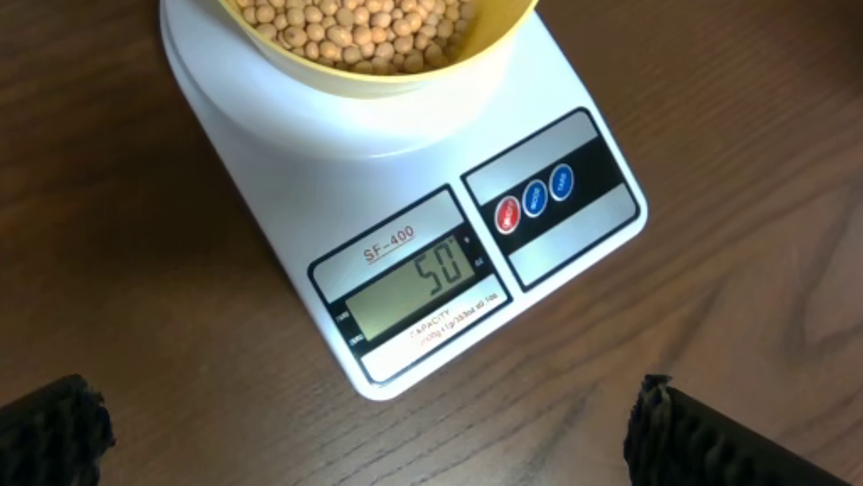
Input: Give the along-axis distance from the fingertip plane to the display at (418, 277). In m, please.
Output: Only counting the approach direction, the display at (418, 277) is forward of the fingertip plane by 0.116 metres.
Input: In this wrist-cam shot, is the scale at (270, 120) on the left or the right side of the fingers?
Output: To line up with the scale at (270, 120), the gripper must shift left.
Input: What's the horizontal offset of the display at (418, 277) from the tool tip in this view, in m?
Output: Lining my fingers up with the display at (418, 277) takes a sideways move of 0.019 metres to the right.
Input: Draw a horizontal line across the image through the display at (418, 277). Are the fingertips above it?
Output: No.
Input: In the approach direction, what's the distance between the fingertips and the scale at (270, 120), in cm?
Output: Counting only the direction the gripper points, the scale at (270, 120) is ahead of the jaw tips by 13.5 centimetres.
